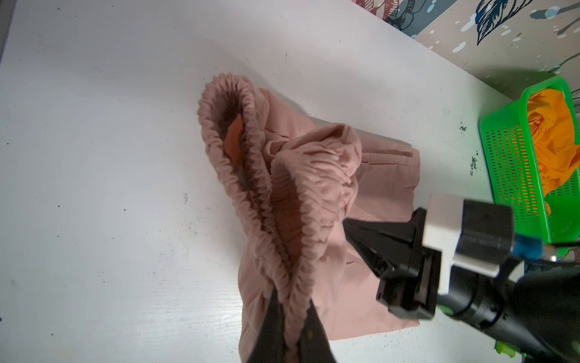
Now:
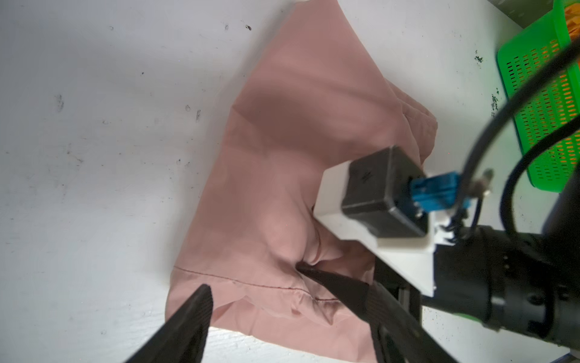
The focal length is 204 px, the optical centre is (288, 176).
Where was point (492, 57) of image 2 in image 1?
[475, 125]
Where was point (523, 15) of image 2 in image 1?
[507, 85]
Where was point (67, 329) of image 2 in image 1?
[188, 331]
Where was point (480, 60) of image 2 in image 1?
[464, 129]
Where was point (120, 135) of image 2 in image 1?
[216, 214]
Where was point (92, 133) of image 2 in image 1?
[201, 214]
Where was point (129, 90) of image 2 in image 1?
[222, 185]
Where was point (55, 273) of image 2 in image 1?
[182, 298]
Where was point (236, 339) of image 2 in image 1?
hidden
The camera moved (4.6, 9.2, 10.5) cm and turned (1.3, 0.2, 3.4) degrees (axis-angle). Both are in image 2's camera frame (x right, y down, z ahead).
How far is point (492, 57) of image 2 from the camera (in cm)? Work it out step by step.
Match in image 1: (475, 125)
Lens distortion: small, but non-square pixels can throw off triangulation
Depth ≈ 42.5 cm
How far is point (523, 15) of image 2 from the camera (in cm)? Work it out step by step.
Match in image 1: (507, 85)
Lens distortion: small, but non-square pixels can throw off triangulation
Depth ≈ 47.9 cm
